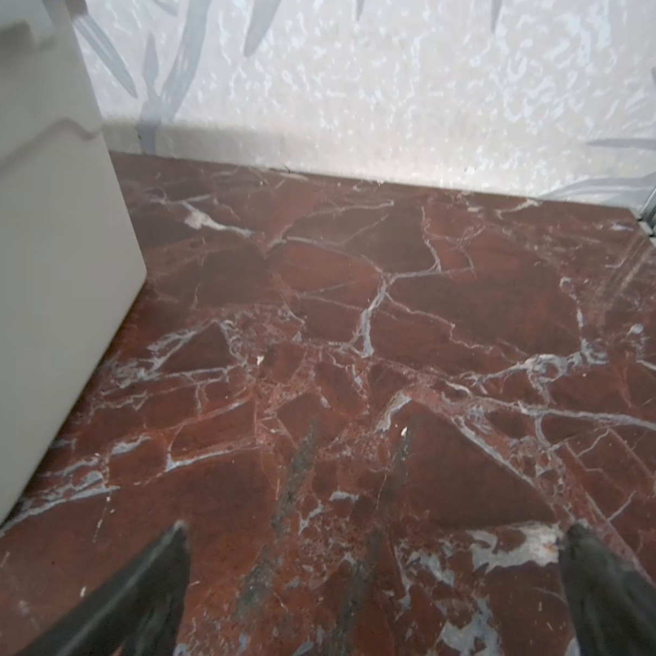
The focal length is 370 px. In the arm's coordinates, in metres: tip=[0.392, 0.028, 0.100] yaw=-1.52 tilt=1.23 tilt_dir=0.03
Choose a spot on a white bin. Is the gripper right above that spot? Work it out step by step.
White bin: at (2, 271)
Spot straight below the gripper: (351, 611)
Gap right in the image ≈ -0.154 m
Gap up in the image ≈ 0.099 m
Image right, in the arm's axes = (cos(yaw), sin(yaw)) = (cos(-1.52), sin(-1.52)) = (0.051, -0.999)
Image up, in the arm's axes = (-sin(yaw), cos(yaw)) = (0.999, 0.051)
Move = gap right × image right + gap up × image up = -0.154 × (0.051, -0.999) + 0.099 × (0.999, 0.051) = (0.091, 0.159) m
Goal = tip + move = (0.392, 0.028) + (0.091, 0.159) = (0.483, 0.187) m
Distance to move = √(0.091² + 0.159²) = 0.183 m
Lined up (within 0.02 m)? 0.183 ≥ 0.02, so no
